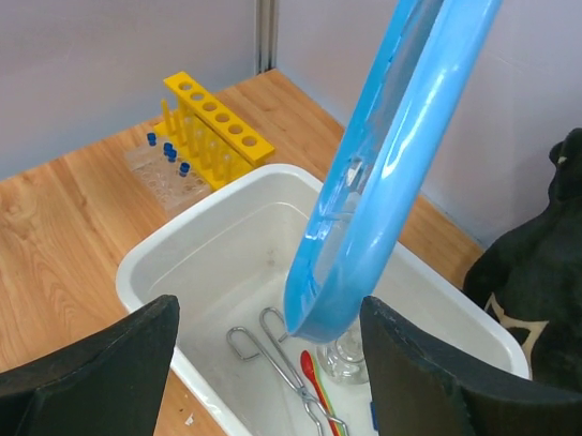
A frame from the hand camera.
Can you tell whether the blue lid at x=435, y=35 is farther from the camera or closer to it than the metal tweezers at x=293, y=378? Closer
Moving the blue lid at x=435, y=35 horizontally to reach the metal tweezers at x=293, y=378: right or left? Left
